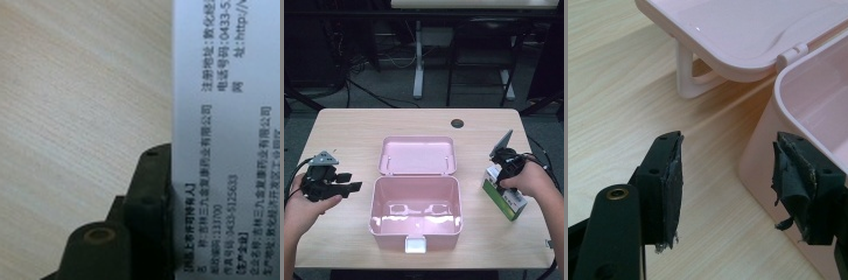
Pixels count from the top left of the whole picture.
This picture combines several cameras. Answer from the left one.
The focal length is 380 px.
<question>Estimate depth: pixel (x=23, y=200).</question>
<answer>19.0 cm</answer>
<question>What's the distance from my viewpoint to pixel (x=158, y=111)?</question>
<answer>16.8 cm</answer>
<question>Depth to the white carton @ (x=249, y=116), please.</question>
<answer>7.4 cm</answer>
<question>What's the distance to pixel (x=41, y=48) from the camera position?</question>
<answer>17.0 cm</answer>
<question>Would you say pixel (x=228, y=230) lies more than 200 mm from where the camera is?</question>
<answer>nope</answer>
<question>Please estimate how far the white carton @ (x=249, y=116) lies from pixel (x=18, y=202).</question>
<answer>14.5 cm</answer>
